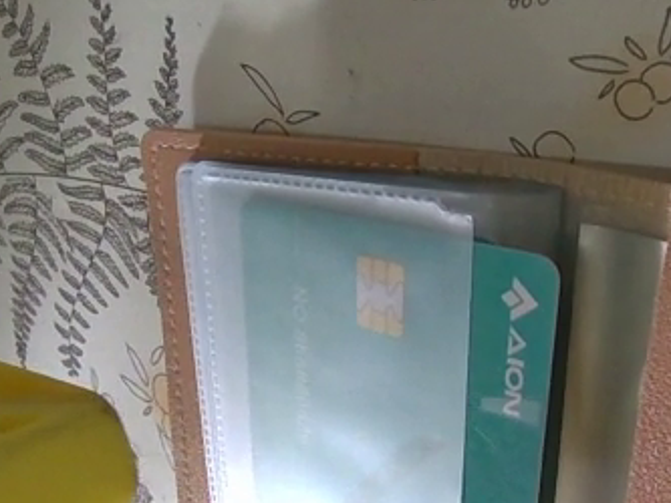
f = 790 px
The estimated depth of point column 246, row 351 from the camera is 134 mm.
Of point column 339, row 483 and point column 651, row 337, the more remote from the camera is point column 339, row 483.
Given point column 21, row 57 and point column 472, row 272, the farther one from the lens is point column 21, row 57.
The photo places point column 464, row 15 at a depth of 111 mm.
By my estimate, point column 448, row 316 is 106 mm from the camera.
